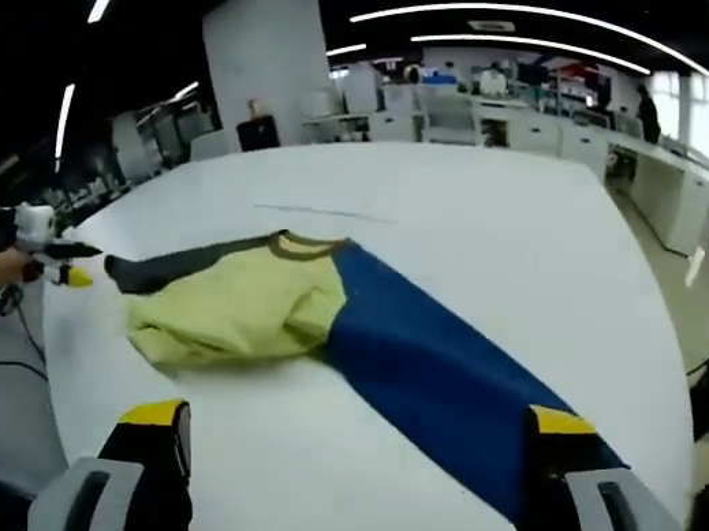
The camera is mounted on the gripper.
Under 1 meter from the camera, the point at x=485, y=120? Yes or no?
no
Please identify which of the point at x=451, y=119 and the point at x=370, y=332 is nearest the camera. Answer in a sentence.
Of the point at x=451, y=119 and the point at x=370, y=332, the lower depth value goes to the point at x=370, y=332.
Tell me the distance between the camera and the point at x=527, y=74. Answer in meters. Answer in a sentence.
In this image, the depth of the point at x=527, y=74 is roughly 3.750 meters.
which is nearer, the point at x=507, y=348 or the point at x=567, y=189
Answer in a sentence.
Looking at the point at x=507, y=348 and the point at x=567, y=189, what sits nearer the lens is the point at x=507, y=348.
